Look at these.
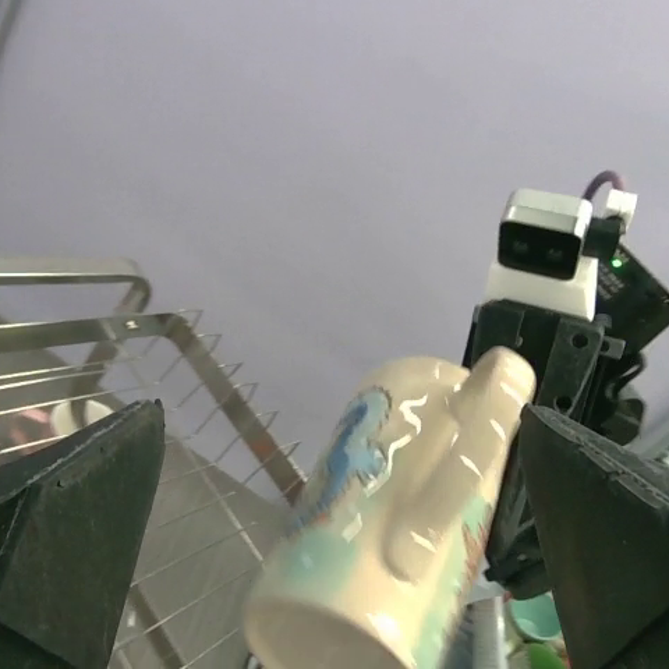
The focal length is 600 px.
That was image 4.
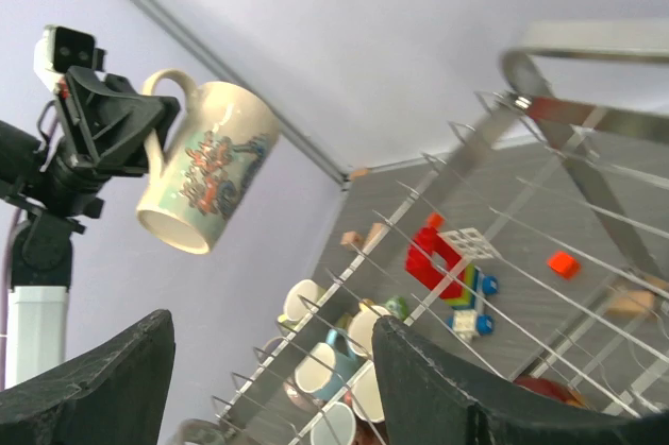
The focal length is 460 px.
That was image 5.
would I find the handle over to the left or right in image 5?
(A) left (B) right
A
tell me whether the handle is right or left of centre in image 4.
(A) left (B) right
B
